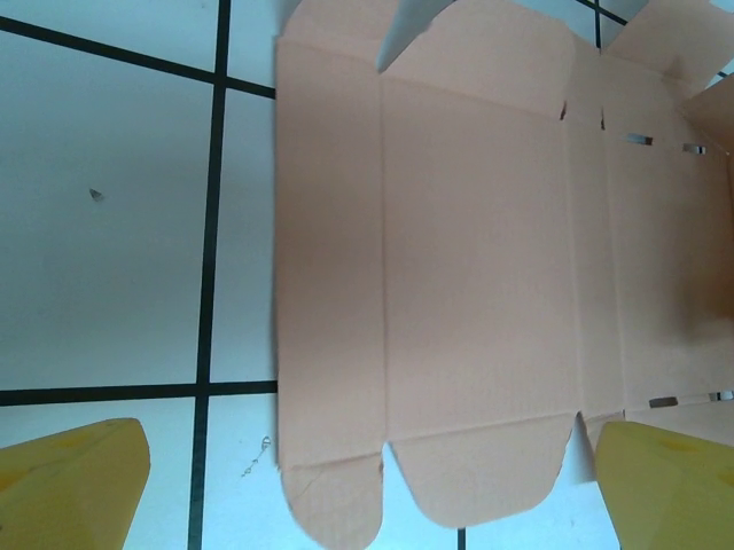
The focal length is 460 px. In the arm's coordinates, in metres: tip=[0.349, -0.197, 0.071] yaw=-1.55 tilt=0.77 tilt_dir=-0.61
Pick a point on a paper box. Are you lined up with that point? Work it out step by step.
Paper box: pixel (506, 226)
Going straight down, the gripper lands at: (275, 405)
Gap right in the image: about 0.104 m
Gap up in the image: about 0.072 m
Image right, in the arm's axes = (cos(yaw), sin(yaw)) = (cos(-1.55), sin(-1.55)) = (0.021, -1.000)
Image up, in the arm's axes = (-sin(yaw), cos(yaw)) = (1.000, 0.021)
Move = gap right * image right + gap up * image up = 0.104 * (0.021, -1.000) + 0.072 * (1.000, 0.021) = (0.074, -0.102) m
Target = tip + move = (0.349, -0.197) + (0.074, -0.102) = (0.423, -0.299) m
Length of the move = sqrt(0.074^2 + (-0.102)^2) = 0.126 m
Lined up (within 0.02 m)? 0.126 >= 0.02, so no
